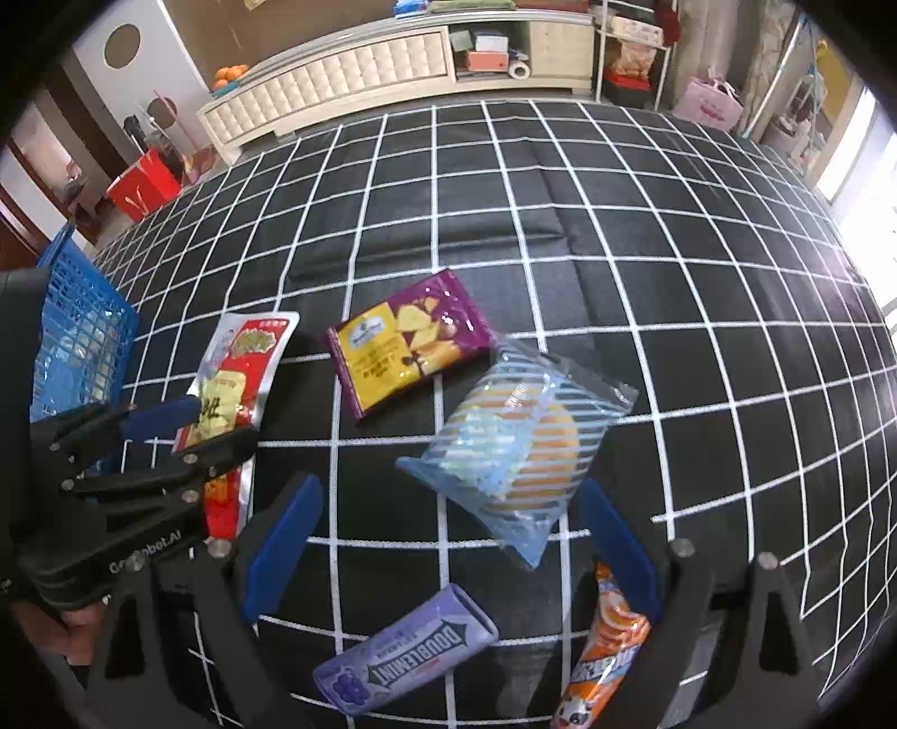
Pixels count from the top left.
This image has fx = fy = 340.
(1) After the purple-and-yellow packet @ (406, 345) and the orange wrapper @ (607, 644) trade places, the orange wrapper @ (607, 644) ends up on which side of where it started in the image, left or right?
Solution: left
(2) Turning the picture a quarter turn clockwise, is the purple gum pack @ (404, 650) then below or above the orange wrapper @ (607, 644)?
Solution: above
